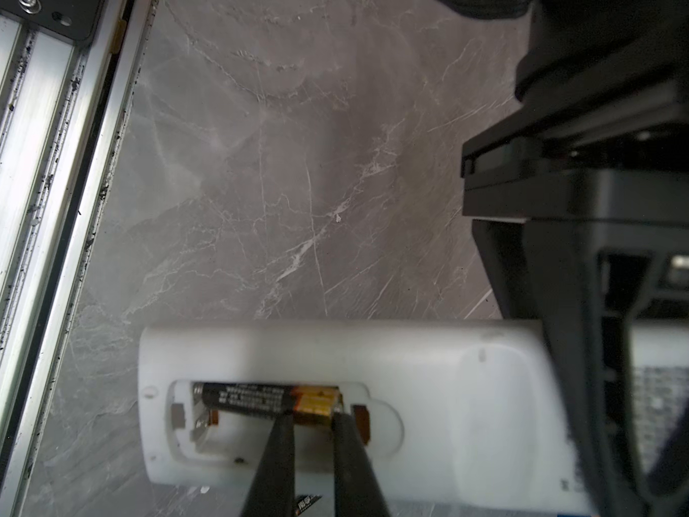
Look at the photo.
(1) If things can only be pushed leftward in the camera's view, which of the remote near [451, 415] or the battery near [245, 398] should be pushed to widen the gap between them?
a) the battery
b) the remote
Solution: a
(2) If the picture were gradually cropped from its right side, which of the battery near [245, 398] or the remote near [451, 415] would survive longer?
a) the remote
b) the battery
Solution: b
